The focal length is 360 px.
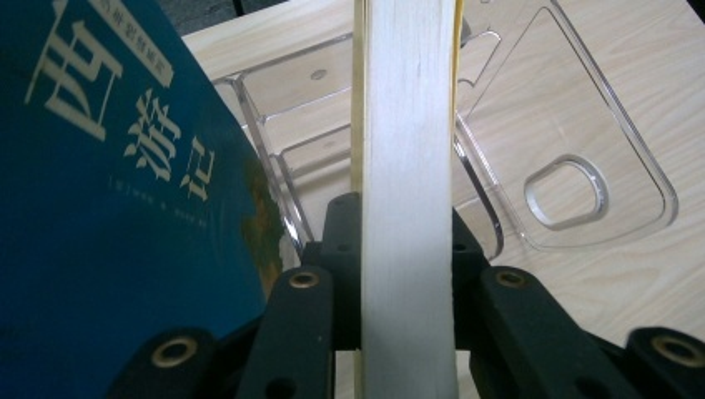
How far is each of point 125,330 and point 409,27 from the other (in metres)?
0.103

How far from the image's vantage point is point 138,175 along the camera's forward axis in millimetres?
107

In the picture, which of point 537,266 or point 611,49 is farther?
point 611,49

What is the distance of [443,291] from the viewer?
0.072 metres

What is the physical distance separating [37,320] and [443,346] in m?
0.080

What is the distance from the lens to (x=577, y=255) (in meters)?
0.298

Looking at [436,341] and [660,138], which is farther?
[660,138]

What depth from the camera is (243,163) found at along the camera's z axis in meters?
0.203

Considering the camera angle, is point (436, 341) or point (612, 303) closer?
point (436, 341)

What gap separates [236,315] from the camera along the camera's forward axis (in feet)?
0.577

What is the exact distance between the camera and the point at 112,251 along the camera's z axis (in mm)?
94

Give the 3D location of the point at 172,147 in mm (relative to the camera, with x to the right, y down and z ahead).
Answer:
(-63, -18, 125)

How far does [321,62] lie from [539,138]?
0.469 ft

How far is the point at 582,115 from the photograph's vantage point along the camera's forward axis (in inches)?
7.18

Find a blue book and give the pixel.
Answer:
(108, 206)

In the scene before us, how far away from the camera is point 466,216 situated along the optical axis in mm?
300

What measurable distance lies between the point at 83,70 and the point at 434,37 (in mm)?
80

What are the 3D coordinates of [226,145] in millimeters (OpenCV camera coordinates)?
(-62, -27, 176)
